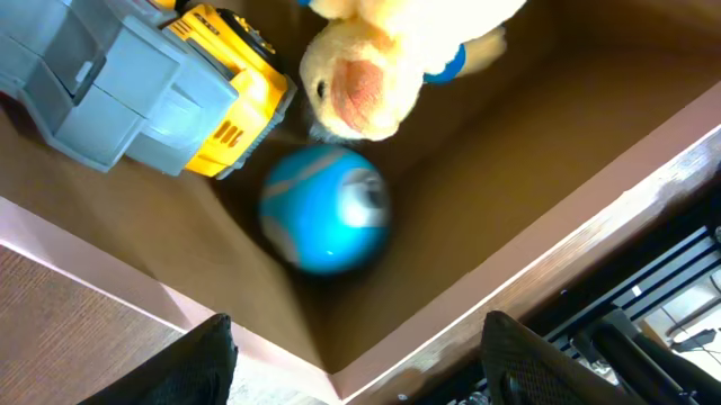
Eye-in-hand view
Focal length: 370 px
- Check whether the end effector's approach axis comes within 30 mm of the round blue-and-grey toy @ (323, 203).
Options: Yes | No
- Yes
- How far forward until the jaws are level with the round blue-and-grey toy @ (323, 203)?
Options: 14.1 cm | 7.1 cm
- 7.1 cm
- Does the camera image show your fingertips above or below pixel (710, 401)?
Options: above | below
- above
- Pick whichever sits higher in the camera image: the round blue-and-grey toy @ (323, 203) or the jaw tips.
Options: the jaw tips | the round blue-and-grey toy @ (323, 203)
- the round blue-and-grey toy @ (323, 203)
